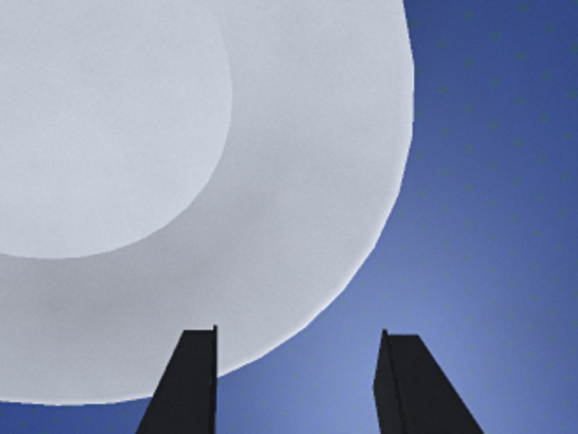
For the log: distance between the surface at column 39, row 29 and the surface at column 249, row 205 in meters? About 0.069 m.
Pick the farther one: the surface at column 289, row 362 or the surface at column 459, row 180. The surface at column 289, row 362.
What's the distance to the surface at column 39, row 29 from the camera position in meters? About 0.196 m.
Give me the range from the camera to the surface at column 474, row 147. [meters] About 0.223 m.
Range to the surface at column 249, row 205 in meters? About 0.222 m.
